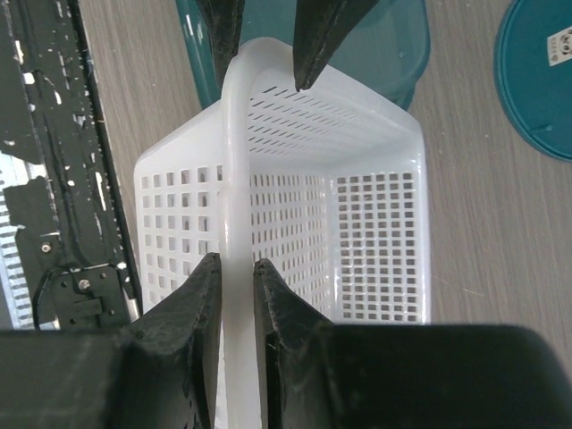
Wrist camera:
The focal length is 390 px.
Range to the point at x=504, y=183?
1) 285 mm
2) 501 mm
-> 2
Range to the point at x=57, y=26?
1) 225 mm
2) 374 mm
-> 2
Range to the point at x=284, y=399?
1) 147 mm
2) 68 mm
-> 2
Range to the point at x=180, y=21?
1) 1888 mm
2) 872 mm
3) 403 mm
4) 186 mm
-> 3
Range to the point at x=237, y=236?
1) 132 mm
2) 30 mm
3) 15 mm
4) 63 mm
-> 1
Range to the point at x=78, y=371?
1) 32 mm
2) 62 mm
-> 1
